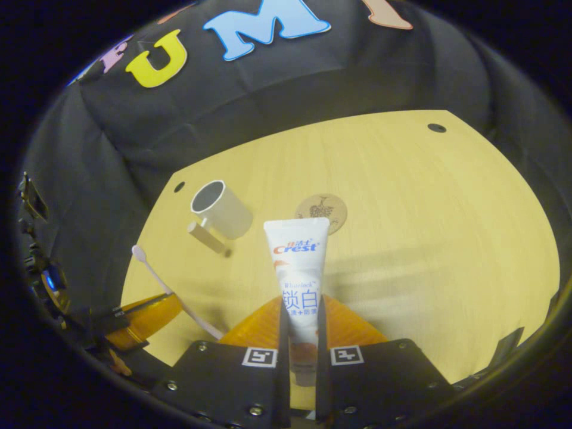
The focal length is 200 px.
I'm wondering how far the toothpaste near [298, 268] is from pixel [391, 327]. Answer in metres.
approx. 0.182 m
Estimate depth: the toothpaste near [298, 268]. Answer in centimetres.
approx. 11.3 cm
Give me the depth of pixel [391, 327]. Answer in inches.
approx. 6.8 in
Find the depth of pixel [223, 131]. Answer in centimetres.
approx. 66.9 cm
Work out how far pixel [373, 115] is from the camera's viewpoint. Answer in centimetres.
approx. 50.0 cm
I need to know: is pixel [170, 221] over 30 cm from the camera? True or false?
true
